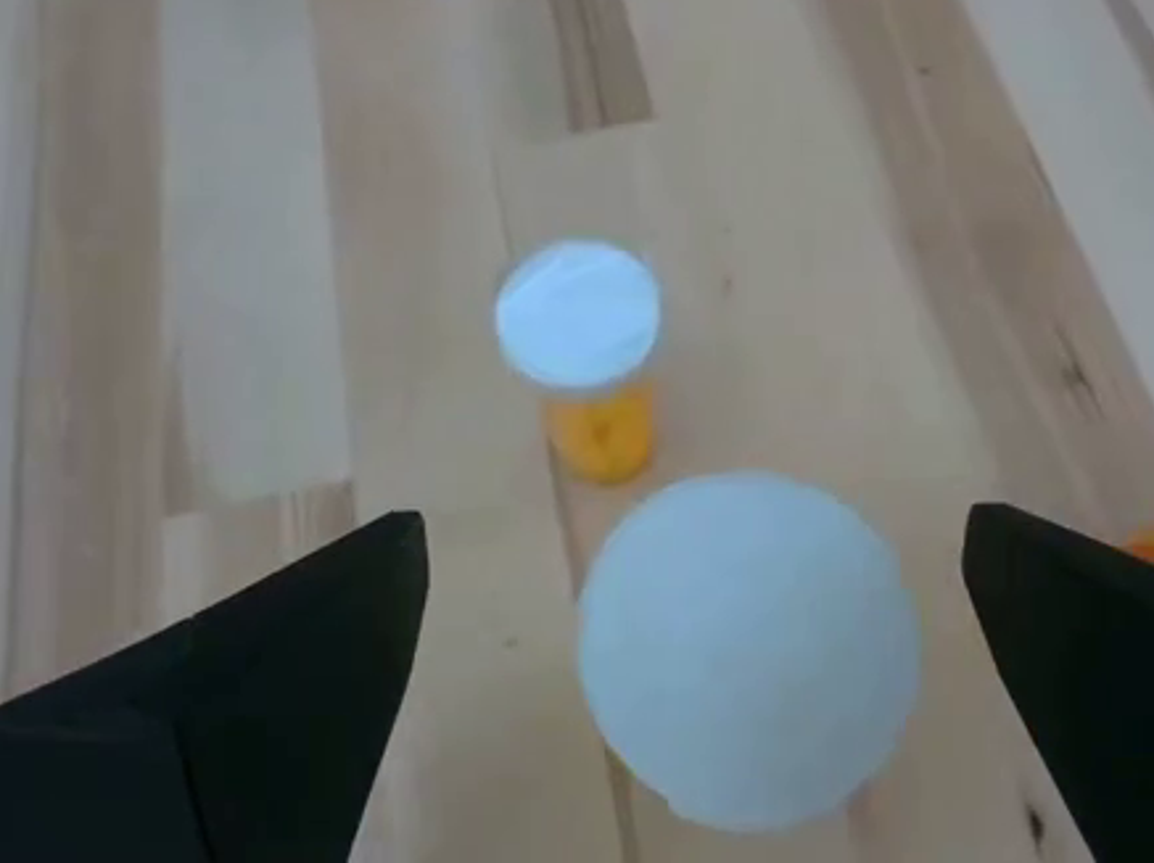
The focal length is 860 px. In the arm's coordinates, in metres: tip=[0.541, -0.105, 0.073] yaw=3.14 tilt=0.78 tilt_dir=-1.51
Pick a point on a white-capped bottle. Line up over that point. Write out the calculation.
White-capped bottle: at (746, 645)
Spot straight below the gripper: (691, 557)
Error right in the image ≈ 0.007 m
Error up in the image ≈ -0.012 m
Image right, in the arm's axes = (cos(yaw), sin(yaw)) = (cos(3.14), sin(3.14)) = (-1.000, 0.002)
Image up, in the arm's axes = (-sin(yaw), cos(yaw)) = (-0.002, -1.000)
Move = error right × image right + error up × image up = 0.007 × (-1.000, 0.002) + (-0.012) × (-0.002, -1.000) = (-0.007, 0.012) m
New position = tip + move = (0.541, -0.105) + (-0.007, 0.012) = (0.534, -0.093) m
Distance to move = √((-0.007)² + 0.012²) = 0.014 m
Already lined up (within 0.02 m)? 0.014 < 0.02, so yes
